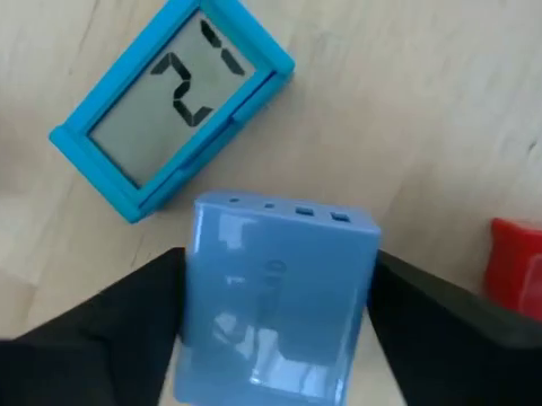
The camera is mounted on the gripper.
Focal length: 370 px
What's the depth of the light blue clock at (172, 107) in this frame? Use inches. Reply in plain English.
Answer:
The depth is 4 in.
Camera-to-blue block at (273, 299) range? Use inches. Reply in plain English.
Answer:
I'd estimate 3 in.
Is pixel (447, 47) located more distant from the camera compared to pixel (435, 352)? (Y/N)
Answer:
Y.
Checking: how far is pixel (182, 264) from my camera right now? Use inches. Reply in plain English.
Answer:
It's 4 in away.
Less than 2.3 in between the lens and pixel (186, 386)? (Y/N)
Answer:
N.
